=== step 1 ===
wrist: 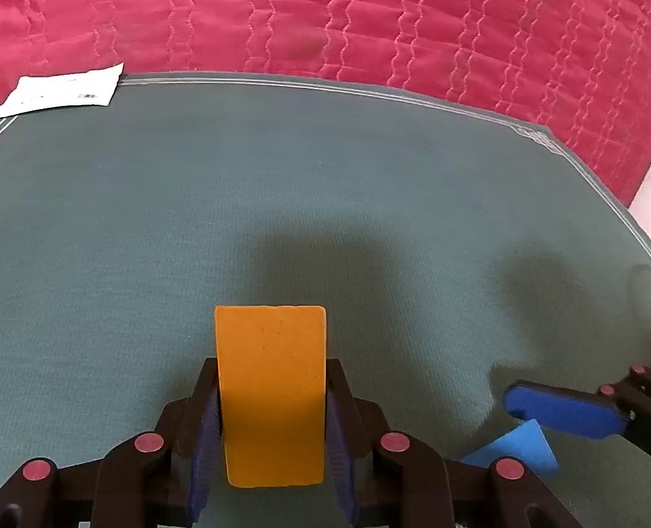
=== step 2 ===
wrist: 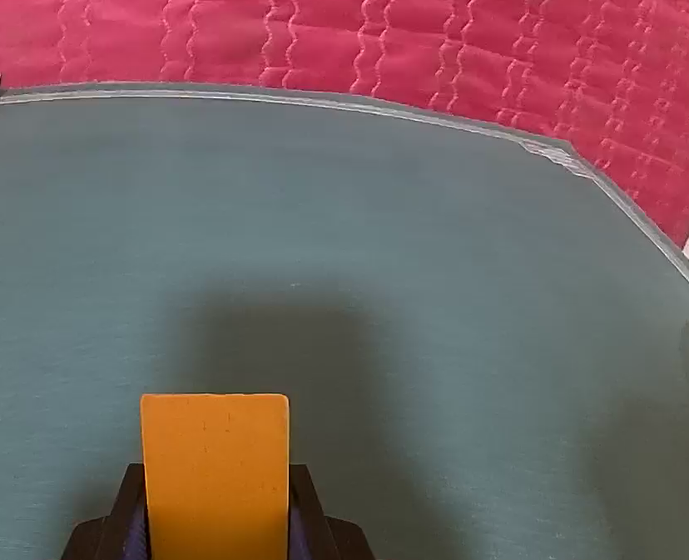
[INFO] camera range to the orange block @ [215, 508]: 3.7 inches
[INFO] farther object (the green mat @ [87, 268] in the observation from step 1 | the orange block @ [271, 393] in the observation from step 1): the green mat
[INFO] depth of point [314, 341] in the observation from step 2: 8.2 inches
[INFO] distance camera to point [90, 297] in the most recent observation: 7.7 inches
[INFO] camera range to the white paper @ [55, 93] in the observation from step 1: 12.2 inches
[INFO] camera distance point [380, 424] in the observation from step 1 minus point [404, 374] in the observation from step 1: -3.1 inches
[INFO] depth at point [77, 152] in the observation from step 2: 11.6 inches
